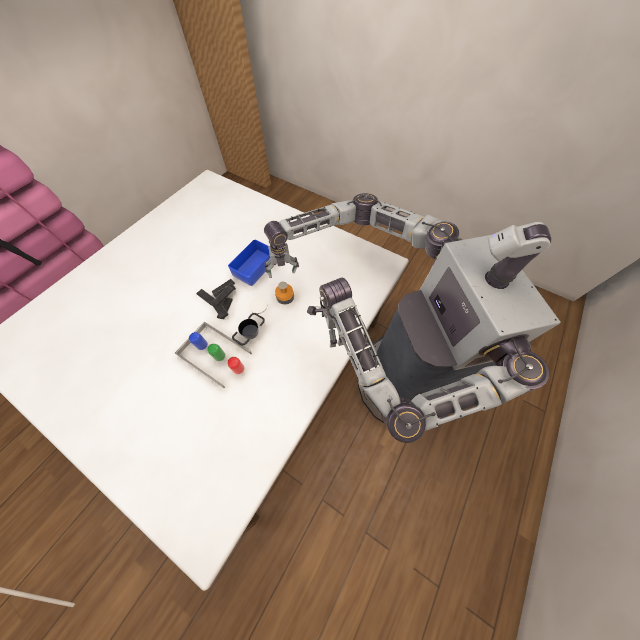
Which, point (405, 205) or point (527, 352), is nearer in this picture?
point (527, 352)

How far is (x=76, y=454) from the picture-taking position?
103.9 cm

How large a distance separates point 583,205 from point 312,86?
6.616 feet

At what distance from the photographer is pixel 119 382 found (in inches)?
46.05

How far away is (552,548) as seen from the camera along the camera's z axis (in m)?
1.376

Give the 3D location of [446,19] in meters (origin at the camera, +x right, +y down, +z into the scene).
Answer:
(0.659, -1.567, 1.426)

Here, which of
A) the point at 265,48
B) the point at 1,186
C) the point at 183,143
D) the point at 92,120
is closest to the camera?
the point at 1,186

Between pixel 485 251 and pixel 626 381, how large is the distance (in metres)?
1.403

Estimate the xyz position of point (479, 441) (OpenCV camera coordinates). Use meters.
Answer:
(1.003, 0.764, 1.719)

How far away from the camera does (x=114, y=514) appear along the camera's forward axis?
1541 mm

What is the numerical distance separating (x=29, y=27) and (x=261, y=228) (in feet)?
5.010

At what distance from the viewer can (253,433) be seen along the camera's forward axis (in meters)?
1.073

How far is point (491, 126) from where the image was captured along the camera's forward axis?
165.6cm

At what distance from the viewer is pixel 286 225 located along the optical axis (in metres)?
1.044

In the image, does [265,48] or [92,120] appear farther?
[265,48]

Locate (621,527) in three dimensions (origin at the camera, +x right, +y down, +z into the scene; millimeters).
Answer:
(1258, 866, 1141)

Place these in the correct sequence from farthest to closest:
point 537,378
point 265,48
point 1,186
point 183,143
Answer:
point 183,143, point 265,48, point 1,186, point 537,378

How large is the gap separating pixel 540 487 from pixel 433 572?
2.613ft

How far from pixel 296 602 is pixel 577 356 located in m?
2.344

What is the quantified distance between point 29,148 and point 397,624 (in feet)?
10.736

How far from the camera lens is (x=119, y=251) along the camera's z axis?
1518mm

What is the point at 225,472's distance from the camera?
1.010 metres

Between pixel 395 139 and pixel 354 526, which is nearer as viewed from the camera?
pixel 354 526
